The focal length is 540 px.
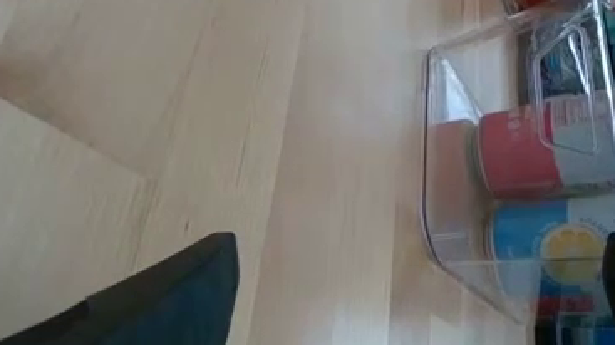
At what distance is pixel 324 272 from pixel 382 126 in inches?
3.72

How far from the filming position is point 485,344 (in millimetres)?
345

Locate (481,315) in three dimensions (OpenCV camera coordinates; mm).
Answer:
(117, 96, 352)

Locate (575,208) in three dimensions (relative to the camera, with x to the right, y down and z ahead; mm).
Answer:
(180, 24, 345)

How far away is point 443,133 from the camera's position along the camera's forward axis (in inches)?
13.27

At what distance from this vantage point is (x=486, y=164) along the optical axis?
0.376 meters

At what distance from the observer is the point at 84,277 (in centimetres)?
13.0

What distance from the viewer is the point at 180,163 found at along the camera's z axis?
15.9cm

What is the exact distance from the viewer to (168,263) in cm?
9.1

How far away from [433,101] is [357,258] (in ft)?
0.469

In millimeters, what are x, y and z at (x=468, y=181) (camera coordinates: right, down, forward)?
(110, 6, 361)

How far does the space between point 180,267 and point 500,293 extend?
32.3 centimetres

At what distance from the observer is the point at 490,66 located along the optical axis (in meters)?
0.383

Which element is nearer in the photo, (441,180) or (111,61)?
(111,61)

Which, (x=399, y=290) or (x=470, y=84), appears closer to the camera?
(x=399, y=290)

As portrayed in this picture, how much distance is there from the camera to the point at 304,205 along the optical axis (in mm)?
206

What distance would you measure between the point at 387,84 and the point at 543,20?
13.4 centimetres

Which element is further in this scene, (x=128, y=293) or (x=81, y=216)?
(x=81, y=216)

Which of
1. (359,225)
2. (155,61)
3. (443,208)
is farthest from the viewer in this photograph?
(443,208)

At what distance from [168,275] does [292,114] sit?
130 millimetres

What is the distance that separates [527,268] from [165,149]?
27.7 centimetres

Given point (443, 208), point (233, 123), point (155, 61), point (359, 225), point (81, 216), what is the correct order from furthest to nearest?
point (443, 208) > point (359, 225) > point (233, 123) > point (155, 61) > point (81, 216)

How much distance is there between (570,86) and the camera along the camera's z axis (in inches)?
13.93
